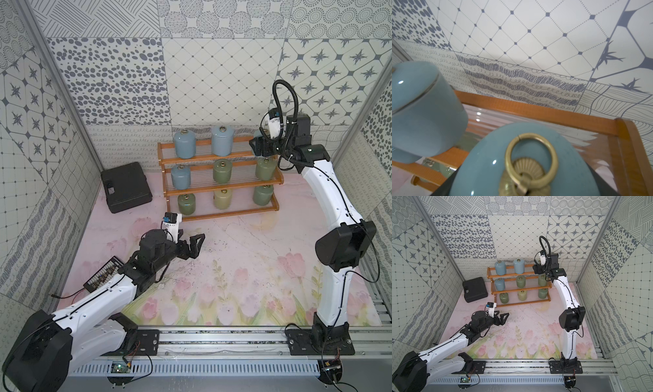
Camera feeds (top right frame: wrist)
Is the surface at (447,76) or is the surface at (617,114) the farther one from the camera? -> surface at (447,76)
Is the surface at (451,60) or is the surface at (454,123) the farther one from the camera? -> surface at (451,60)
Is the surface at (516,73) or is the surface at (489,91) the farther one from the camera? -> surface at (489,91)
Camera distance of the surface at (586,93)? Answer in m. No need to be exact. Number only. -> 0.27
